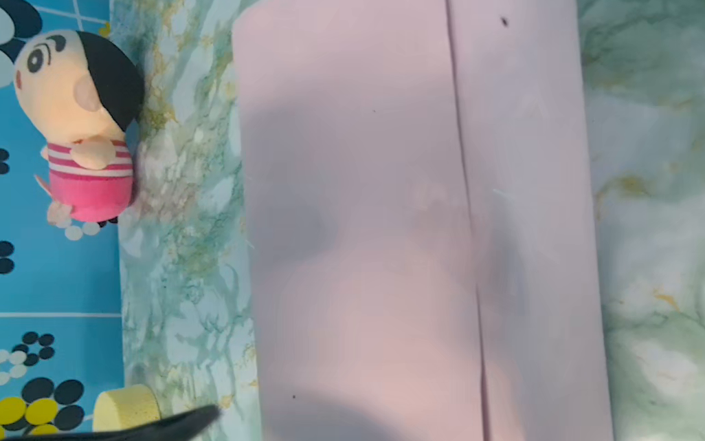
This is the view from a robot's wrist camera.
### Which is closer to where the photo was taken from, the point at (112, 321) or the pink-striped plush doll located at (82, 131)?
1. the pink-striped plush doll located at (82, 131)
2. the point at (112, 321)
1.

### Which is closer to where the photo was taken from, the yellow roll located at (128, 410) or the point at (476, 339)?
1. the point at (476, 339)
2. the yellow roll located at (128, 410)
1.

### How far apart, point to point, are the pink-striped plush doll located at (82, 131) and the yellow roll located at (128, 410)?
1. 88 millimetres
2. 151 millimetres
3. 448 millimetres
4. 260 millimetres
4.

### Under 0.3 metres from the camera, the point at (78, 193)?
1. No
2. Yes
1.

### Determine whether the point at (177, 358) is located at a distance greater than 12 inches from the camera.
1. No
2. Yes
2.

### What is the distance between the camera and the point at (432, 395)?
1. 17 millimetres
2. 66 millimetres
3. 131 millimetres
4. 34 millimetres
3.

